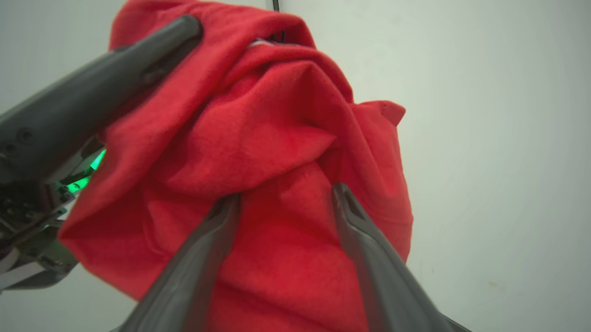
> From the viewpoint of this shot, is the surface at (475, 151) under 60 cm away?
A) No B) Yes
B) Yes
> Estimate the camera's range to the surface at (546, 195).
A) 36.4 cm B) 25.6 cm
A) 36.4 cm
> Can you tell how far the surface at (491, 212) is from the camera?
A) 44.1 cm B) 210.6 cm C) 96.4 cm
A) 44.1 cm
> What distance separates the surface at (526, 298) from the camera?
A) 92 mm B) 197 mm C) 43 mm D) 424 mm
D) 424 mm
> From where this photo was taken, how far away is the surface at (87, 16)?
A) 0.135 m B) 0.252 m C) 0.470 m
C) 0.470 m
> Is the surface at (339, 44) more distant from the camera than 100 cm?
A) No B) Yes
A) No
